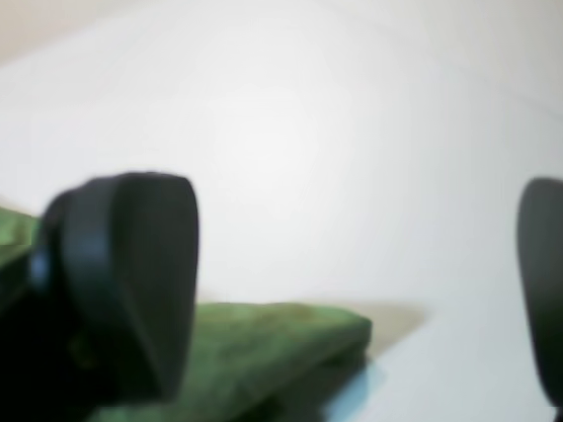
is the shirt at (255, 363) nearer to camera compared to pixel (290, 234)
Yes or no?
yes

is pixel (29, 282) nearer to camera compared to pixel (278, 204)
Yes or no?
yes

Need depth of pixel (33, 60) from the camera. Roughly is fine.
~44 cm

Can you tell if pixel (557, 115) is more than 21 cm away from the camera? Yes or no?
yes

What distance is there between pixel (33, 60) and pixel (29, 282)? Roughly is fine.
~41 cm

please estimate depth for pixel (193, 119)
Roughly is fine.
~42 cm

Pixel (250, 102) — depth? Roughly is fine.
~43 cm

